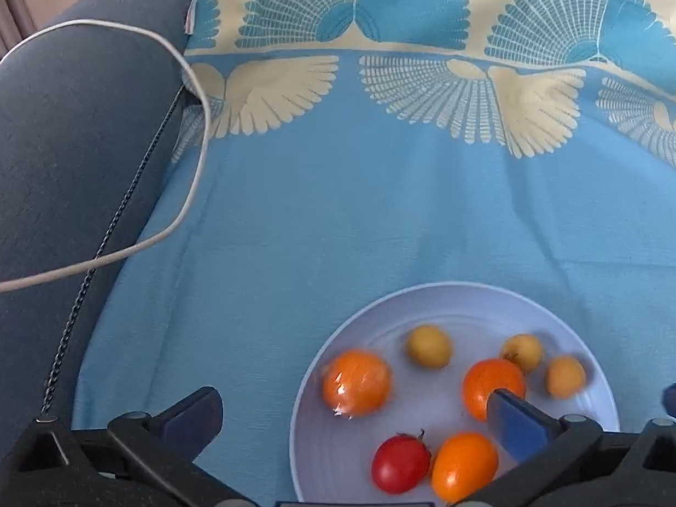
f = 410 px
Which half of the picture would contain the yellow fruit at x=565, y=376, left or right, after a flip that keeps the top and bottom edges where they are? left
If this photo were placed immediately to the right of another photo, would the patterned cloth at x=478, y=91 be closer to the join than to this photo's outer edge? no
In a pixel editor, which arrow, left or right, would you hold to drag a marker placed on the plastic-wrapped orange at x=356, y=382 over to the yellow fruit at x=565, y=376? right
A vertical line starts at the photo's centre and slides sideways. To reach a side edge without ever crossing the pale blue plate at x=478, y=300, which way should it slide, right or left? left
